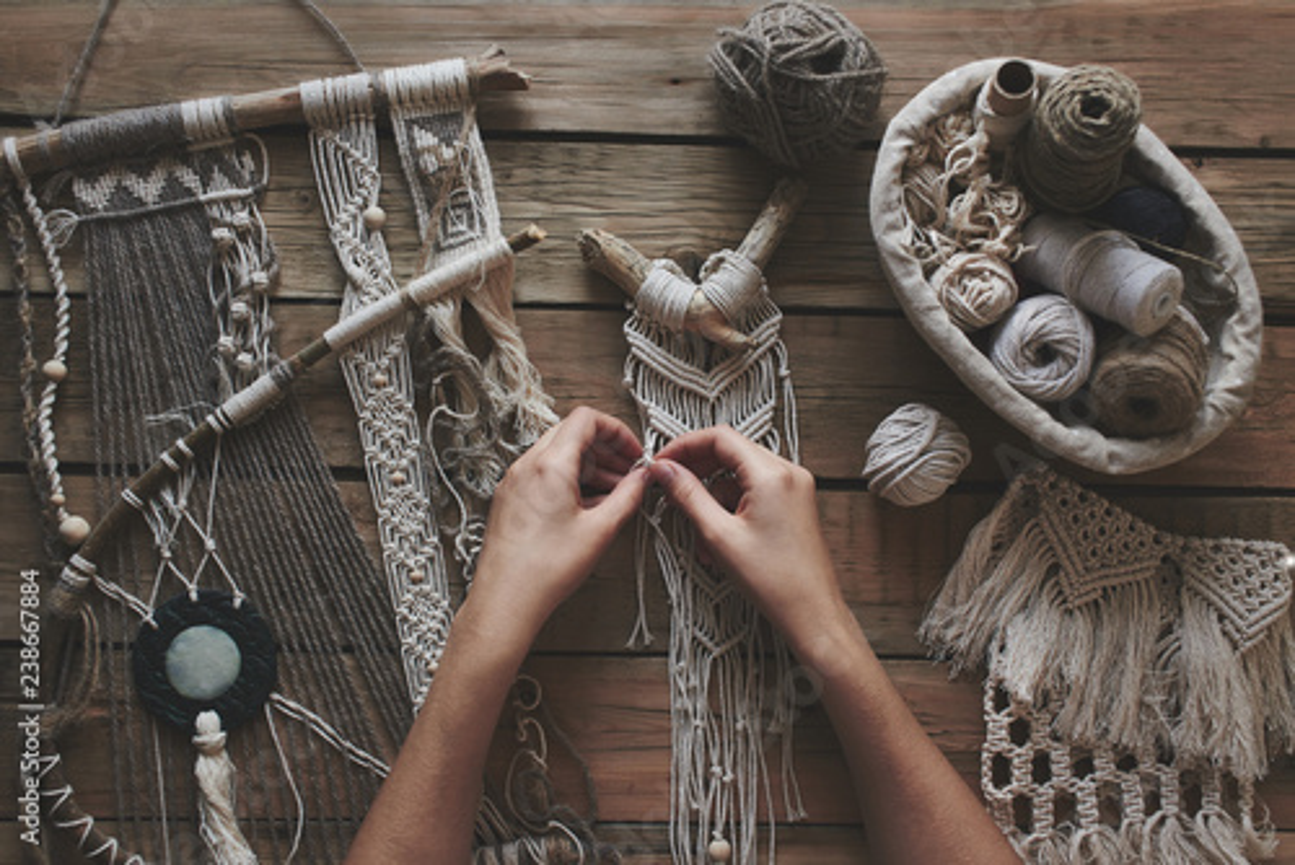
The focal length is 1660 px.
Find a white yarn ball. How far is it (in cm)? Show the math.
Position in the image: (1045, 348)
Endpoints: (1039, 400), (1050, 296)
Span in pixels = √((1050 - 1039)² + (400 - 296)²) = 105 px
Real span ≈ 6.8 cm
Depth = focal length × real span / span in pixels = 1660 × 6.8 / 105 = 107.5 cm
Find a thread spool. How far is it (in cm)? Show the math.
Position in the image: (1102, 273)
Endpoints: (1024, 236), (1177, 306)
Span in pixels = √((1177 - 1024)² + (306 - 236)²) = 168 px
Real span ≈ 10.8 cm
Depth = focal length × real span / span in pixels = 1660 × 10.8 / 168 = 106.7 cm
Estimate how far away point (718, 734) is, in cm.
113.7
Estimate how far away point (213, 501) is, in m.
1.129
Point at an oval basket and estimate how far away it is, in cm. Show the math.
Position in the image: (985, 376)
Endpoints: (881, 143), (1234, 418)
Span in pixels = √((1234 - 881)² + (418 - 143)²) = 447 px
Real span ≈ 29.6 cm
Depth = focal length × real span / span in pixels = 1660 × 29.6 / 447 = 109.9 cm
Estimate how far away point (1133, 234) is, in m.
1.103
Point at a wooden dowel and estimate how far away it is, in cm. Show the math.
Position in the image: (208, 438)
Endpoints: (47, 604), (534, 226)
Span in pixels = √((534 - 47)² + (604 - 226)²) = 616 px
Real span ≈ 41.6 cm
Depth = focal length × real span / span in pixels = 1660 × 41.6 / 616 = 112.1 cm
